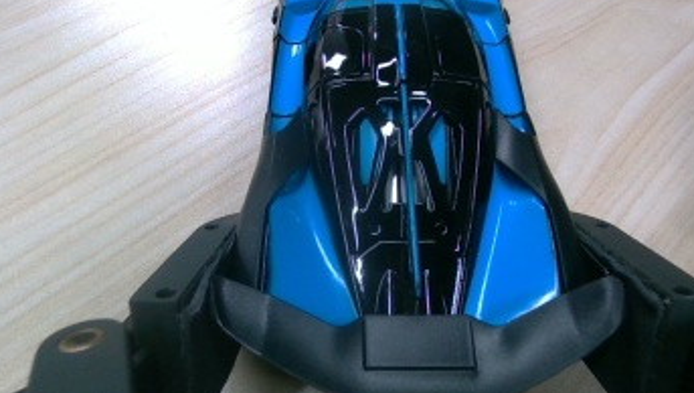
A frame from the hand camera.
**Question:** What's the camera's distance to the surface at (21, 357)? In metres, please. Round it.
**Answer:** 0.10 m

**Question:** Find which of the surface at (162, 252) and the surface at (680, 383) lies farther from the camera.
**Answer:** the surface at (162, 252)

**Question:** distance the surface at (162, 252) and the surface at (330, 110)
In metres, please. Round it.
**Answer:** 0.06 m

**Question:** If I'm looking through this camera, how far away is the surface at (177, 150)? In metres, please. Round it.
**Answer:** 0.13 m

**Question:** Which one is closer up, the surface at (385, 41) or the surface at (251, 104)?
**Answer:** the surface at (385, 41)

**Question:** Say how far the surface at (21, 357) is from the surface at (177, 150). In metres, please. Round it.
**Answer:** 0.06 m

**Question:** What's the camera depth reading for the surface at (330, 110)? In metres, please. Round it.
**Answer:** 0.08 m

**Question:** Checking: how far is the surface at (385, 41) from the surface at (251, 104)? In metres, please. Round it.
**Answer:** 0.06 m

